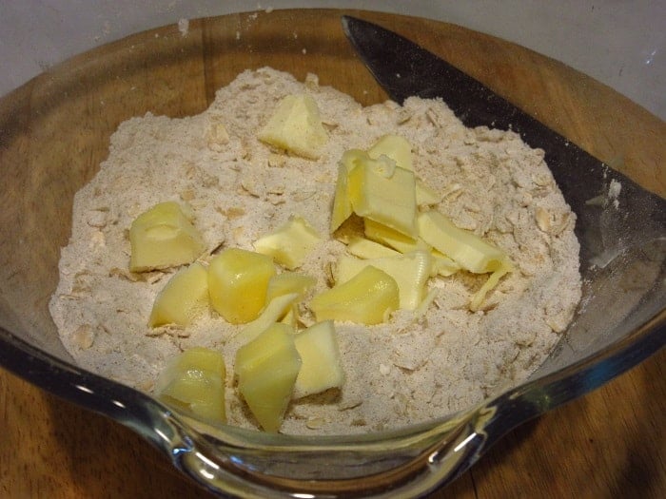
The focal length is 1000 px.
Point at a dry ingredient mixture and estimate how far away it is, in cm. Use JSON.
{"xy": [305, 190], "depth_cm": 34.1}
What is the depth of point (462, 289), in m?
0.323
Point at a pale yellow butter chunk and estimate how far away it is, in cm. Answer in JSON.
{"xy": [268, 374], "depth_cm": 27.5}
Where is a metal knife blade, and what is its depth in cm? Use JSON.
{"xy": [501, 113], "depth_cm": 35.2}
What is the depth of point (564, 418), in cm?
30.4
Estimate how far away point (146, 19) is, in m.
0.366
